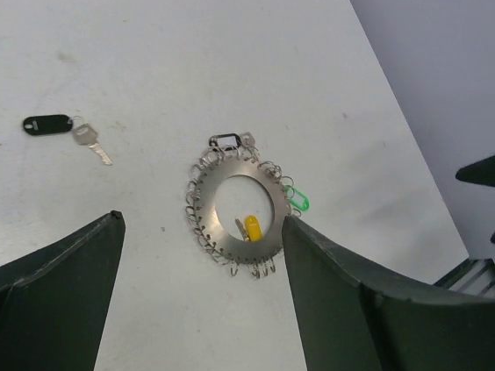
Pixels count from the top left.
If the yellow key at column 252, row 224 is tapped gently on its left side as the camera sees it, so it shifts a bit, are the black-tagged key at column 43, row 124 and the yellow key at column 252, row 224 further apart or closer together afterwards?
further apart
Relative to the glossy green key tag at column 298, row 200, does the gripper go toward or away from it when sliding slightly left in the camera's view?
away from
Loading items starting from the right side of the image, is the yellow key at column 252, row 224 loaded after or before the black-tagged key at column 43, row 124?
before
